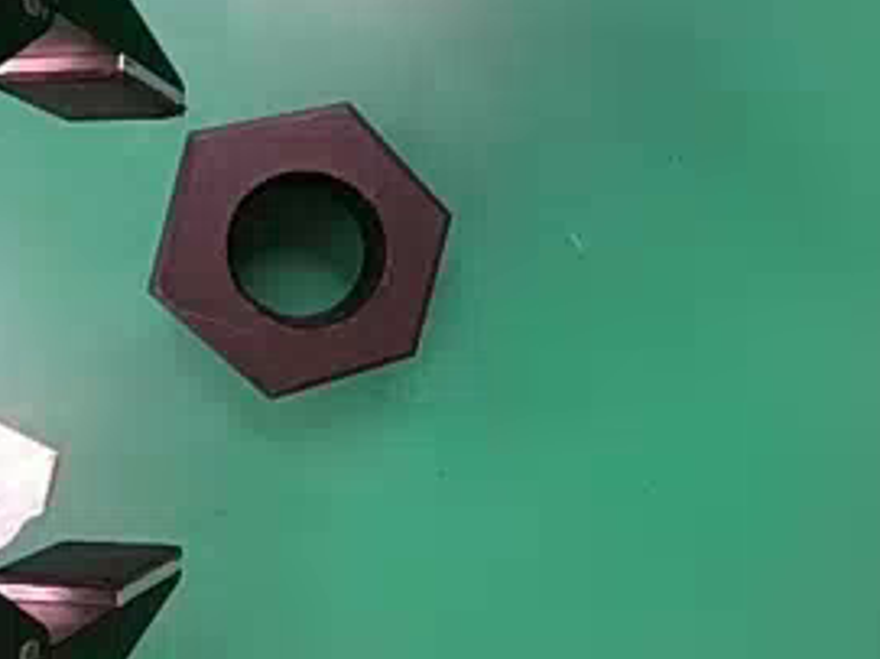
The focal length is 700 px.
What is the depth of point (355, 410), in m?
0.295
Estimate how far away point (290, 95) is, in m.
0.275
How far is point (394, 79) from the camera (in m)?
0.288
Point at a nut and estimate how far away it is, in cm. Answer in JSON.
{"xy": [290, 352], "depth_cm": 23.3}
